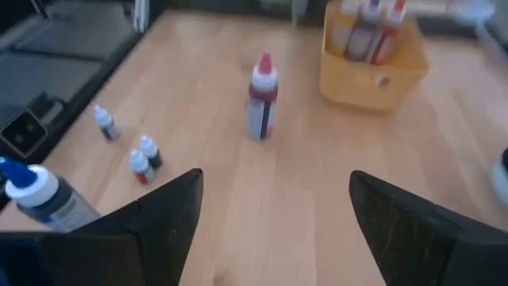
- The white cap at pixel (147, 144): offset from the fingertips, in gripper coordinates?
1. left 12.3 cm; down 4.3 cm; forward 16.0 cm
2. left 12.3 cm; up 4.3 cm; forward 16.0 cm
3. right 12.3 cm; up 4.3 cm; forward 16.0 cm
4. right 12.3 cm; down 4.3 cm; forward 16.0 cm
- 1
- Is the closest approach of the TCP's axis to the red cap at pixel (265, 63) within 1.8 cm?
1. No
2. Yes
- 1
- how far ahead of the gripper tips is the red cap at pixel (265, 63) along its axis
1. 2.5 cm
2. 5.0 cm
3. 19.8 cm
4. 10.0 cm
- 3
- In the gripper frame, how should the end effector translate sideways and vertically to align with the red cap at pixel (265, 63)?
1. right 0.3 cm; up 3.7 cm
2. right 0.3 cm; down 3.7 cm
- 1
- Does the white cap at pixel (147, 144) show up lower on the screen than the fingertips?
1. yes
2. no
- 2
